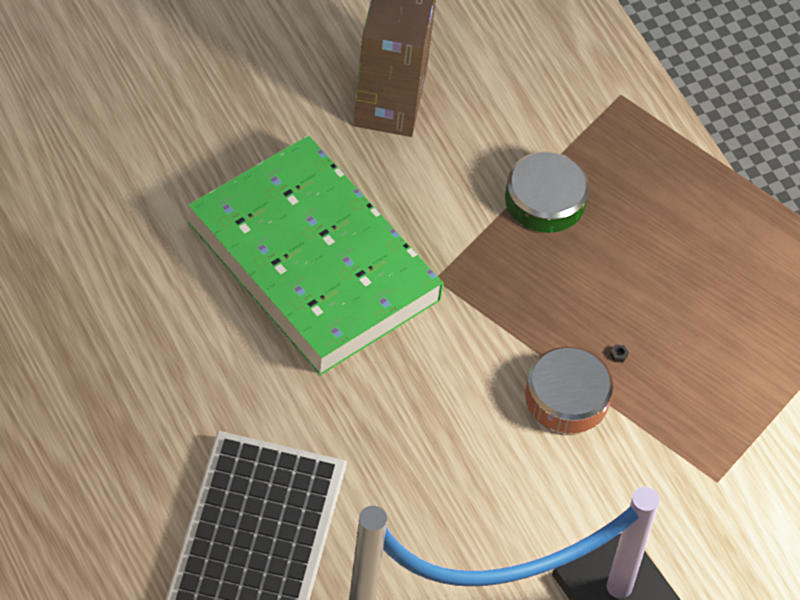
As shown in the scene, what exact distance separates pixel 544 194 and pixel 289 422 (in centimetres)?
36.9

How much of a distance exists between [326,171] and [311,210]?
0.05m

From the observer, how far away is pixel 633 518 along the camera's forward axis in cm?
254.3

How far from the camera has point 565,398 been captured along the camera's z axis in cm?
276.9

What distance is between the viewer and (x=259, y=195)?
2.88m

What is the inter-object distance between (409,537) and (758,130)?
1604mm

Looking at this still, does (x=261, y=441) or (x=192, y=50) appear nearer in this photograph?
(x=261, y=441)

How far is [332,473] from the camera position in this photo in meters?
2.73

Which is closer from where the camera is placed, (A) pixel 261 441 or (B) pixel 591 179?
(A) pixel 261 441

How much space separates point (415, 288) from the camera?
2.83 metres

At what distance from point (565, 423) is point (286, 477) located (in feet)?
0.92

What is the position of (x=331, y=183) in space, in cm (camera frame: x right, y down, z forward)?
(-7.0, -12.0, 289.3)

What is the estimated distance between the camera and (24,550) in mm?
2675

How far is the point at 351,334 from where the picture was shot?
2.79 meters

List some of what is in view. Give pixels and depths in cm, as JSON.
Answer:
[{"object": "can", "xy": [569, 390], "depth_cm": 277.5}, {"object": "box", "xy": [393, 64], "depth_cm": 287.6}]

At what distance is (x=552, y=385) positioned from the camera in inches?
109.31

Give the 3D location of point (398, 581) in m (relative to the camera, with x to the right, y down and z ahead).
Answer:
(-0.001, 0.269, 2.686)
